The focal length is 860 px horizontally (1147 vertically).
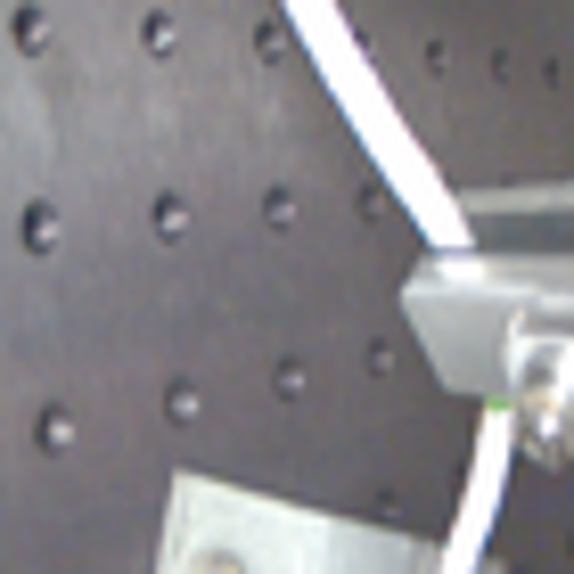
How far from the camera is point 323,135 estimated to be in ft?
0.565

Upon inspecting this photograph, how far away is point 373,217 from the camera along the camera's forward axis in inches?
7.19

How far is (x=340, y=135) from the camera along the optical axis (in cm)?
17.5

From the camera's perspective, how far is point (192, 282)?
0.500 ft

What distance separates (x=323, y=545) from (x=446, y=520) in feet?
0.138

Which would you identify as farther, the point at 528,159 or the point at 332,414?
the point at 528,159

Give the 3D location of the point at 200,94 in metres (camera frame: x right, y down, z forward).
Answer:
(-0.016, -0.026, 0.154)

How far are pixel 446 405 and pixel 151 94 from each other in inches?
3.53

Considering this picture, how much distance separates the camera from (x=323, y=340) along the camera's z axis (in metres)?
0.172

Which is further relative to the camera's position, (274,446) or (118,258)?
(274,446)

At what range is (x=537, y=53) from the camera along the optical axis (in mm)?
221

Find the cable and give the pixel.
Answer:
[323, 53]

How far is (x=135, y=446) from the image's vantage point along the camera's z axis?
0.145m

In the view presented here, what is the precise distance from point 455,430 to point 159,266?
0.272 feet

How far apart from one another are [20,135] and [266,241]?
0.051 meters

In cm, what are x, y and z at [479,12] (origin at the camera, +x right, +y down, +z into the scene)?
(4.8, -5.1, 20.6)

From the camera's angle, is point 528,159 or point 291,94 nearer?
point 291,94

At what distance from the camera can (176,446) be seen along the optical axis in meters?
0.150
